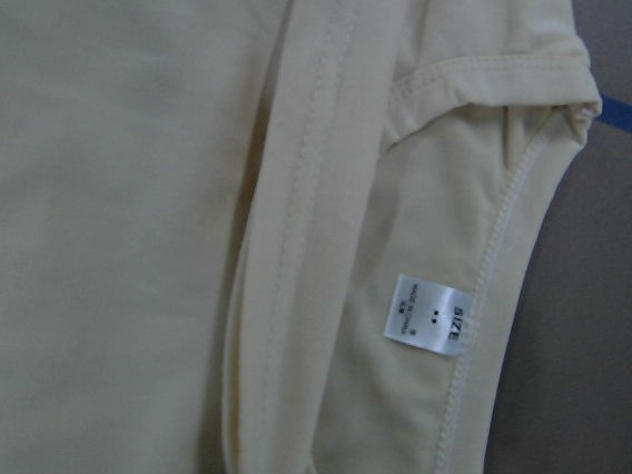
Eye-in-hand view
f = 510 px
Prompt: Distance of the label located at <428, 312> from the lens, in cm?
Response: 16.3 cm.

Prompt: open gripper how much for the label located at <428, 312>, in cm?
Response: 2.5 cm.

